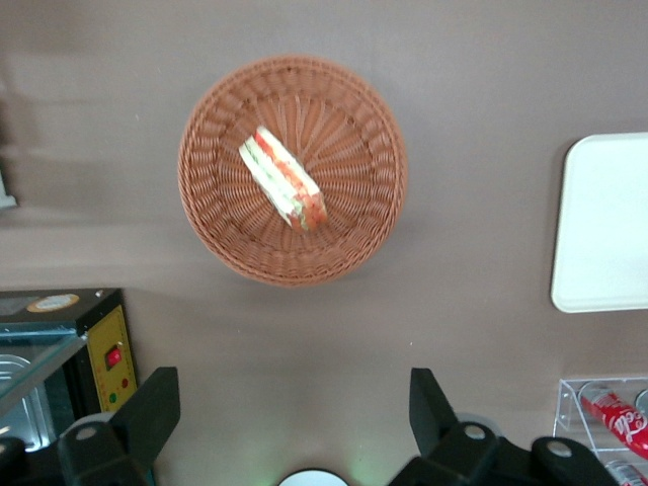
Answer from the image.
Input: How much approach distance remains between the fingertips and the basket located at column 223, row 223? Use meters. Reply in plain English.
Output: Along the tool axis, the basket located at column 223, row 223 sits beyond the tool tip by 0.394 m.
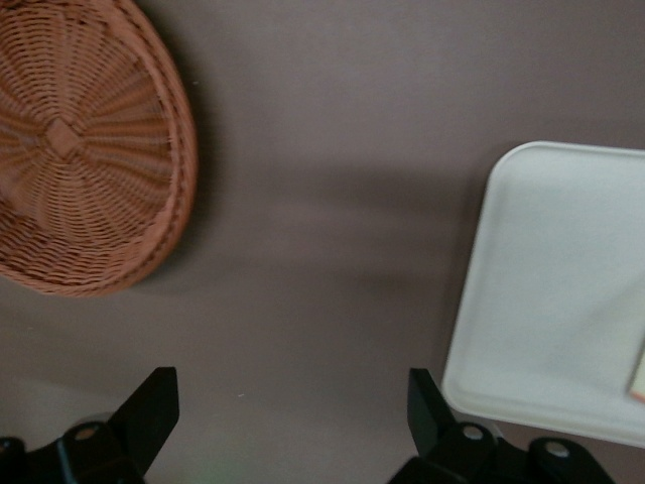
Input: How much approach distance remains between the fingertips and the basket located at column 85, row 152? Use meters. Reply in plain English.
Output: Along the tool axis, the basket located at column 85, row 152 sits beyond the tool tip by 0.219 m.
